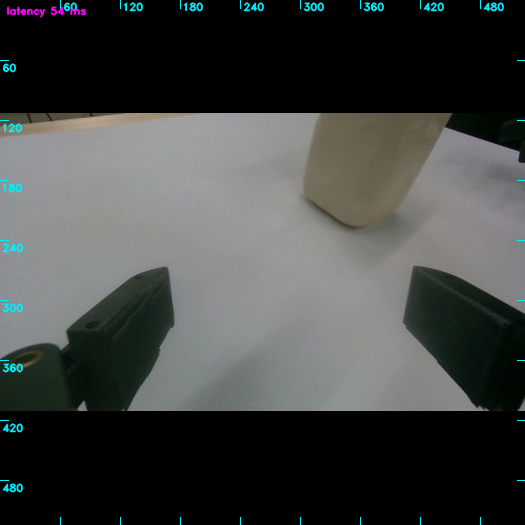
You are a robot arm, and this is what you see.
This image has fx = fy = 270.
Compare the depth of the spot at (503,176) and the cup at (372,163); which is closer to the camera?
cup at (372,163)
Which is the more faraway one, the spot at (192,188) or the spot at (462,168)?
spot at (462,168)
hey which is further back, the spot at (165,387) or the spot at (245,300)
spot at (245,300)
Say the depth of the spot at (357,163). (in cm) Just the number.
20.3
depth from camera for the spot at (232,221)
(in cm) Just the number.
23.4
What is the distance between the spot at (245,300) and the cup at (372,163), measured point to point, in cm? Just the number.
13.4
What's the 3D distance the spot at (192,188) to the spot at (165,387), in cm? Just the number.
18.7
